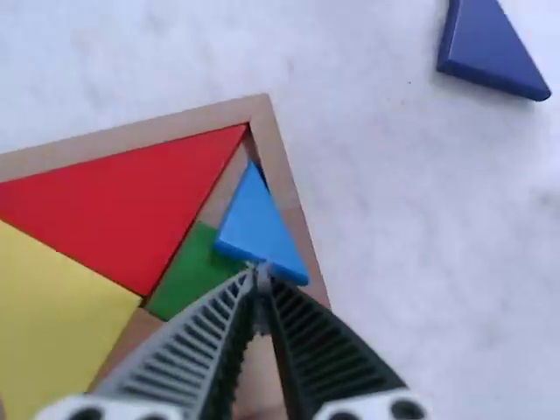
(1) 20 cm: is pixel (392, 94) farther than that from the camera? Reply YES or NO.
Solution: NO
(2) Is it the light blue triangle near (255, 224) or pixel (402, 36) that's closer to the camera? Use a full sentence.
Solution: Between pixel (402, 36) and the light blue triangle near (255, 224), the nearer to the camera turns out to be the light blue triangle near (255, 224).
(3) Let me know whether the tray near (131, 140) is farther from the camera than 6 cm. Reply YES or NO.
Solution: YES
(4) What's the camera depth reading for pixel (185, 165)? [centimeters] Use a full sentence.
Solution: Relative to the camera, pixel (185, 165) sits at a depth of 13.4 cm.
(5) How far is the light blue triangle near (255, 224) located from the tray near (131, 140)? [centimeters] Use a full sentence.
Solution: The tray near (131, 140) lies at a distance from the light blue triangle near (255, 224) of about 5.0 cm.
